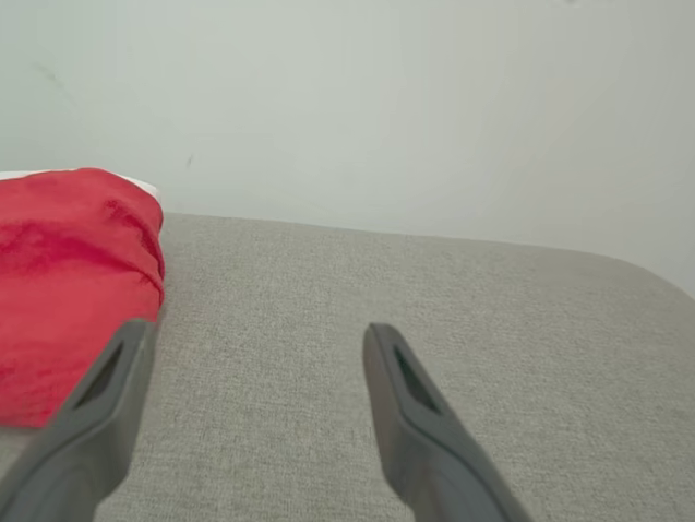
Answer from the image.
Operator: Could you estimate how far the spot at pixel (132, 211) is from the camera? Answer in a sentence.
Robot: The spot at pixel (132, 211) lies at roughly 27.4 centimeters from the camera.
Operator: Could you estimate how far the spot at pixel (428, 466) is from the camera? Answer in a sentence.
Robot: The spot at pixel (428, 466) lies at roughly 8.0 centimeters from the camera.
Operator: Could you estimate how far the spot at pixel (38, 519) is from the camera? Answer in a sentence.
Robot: The spot at pixel (38, 519) lies at roughly 6.1 centimeters from the camera.
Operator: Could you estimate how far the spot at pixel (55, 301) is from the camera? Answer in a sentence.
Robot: The spot at pixel (55, 301) lies at roughly 23.7 centimeters from the camera.
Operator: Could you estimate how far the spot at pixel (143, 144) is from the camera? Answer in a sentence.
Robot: The spot at pixel (143, 144) lies at roughly 59.1 centimeters from the camera.
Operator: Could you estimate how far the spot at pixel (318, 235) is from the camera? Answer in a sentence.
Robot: The spot at pixel (318, 235) lies at roughly 43.1 centimeters from the camera.
